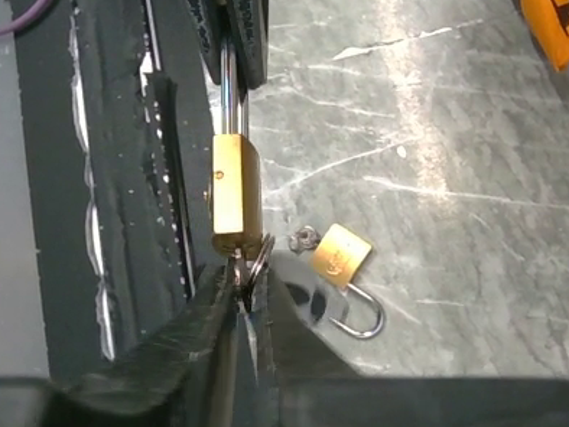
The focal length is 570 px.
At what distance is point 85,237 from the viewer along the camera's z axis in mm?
433

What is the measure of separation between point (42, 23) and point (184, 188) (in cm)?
19.8

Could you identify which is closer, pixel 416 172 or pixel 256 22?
pixel 256 22

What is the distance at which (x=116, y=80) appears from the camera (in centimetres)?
45.8

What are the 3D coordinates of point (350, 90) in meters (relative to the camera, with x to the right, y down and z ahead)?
(0.049, -0.092, 0.426)

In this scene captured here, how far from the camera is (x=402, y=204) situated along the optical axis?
403mm

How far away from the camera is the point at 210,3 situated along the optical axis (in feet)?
0.478

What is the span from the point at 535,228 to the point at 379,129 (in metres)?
0.126

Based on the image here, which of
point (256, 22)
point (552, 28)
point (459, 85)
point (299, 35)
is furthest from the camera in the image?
point (299, 35)

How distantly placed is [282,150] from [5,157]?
0.232 metres

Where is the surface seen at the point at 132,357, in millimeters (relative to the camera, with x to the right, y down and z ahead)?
(-24, 23, 88)

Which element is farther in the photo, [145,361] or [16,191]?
[16,191]

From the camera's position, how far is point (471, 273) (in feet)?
1.267

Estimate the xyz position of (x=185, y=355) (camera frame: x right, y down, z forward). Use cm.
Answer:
(-1.5, 2.2, 8.7)

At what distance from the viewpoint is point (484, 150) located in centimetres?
40.1

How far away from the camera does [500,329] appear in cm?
37.6

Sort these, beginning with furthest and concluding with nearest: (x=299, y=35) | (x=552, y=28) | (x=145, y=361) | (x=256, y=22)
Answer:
(x=299, y=35)
(x=552, y=28)
(x=256, y=22)
(x=145, y=361)

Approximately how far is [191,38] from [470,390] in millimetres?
460

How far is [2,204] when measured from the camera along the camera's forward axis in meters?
0.452

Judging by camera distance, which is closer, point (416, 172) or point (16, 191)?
point (416, 172)

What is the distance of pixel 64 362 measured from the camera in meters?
0.416

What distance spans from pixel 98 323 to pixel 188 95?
189 mm

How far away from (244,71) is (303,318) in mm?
260
